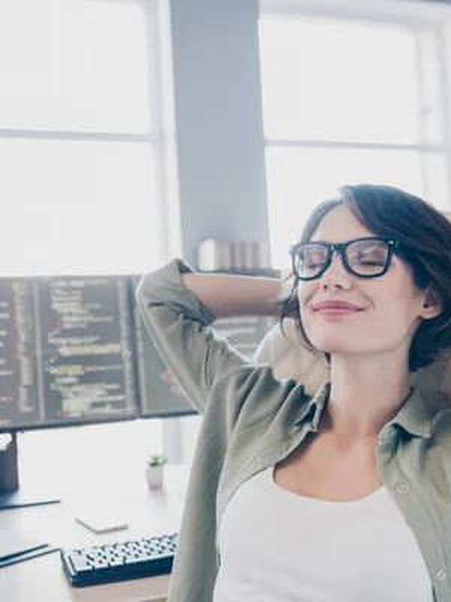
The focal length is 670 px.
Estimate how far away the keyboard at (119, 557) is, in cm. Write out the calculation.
Edges: (63, 570), (175, 553)
True size ≈ 18.8 cm
Size in the image = √((175 - 63)² + (570 - 553)²) = 113 px
Distance from the camera = focal length × true size / size in the image = 670 × 18.8 / 113 = 111.5 cm
